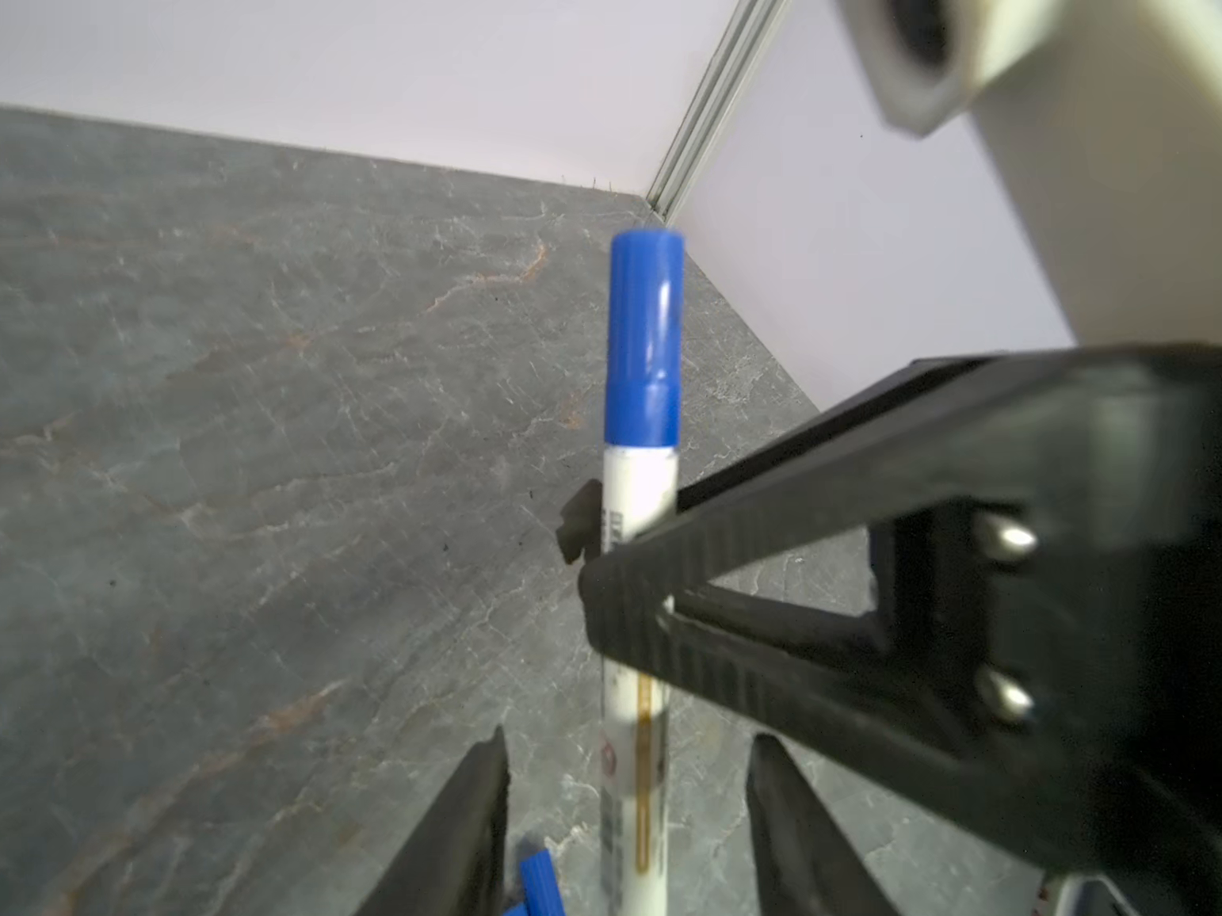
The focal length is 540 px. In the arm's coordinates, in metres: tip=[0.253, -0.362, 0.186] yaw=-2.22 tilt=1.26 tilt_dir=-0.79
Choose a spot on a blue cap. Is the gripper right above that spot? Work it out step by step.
Blue cap: at (643, 252)
Where the gripper would land: (597, 786)
Offset right in the image: about -0.021 m (measured parallel to the ground, though from here the point appears right of the landing spot)
Offset up in the image: about 0.058 m
Image right, in the arm's axes = (cos(yaw), sin(yaw)) = (cos(-2.22), sin(-2.22)) = (-0.605, -0.797)
Image up, in the arm's axes = (-sin(yaw), cos(yaw)) = (0.797, -0.605)
Move = offset right * image right + offset up * image up = -0.021 * (-0.605, -0.797) + 0.058 * (0.797, -0.605) = (0.059, -0.018) m
Goal = tip + move = (0.253, -0.362) + (0.059, -0.018) = (0.312, -0.380) m
Length of the move = sqrt(0.059^2 + (-0.018)^2) = 0.062 m
Lined up (within 0.02 m)? 0.062 >= 0.02, so no
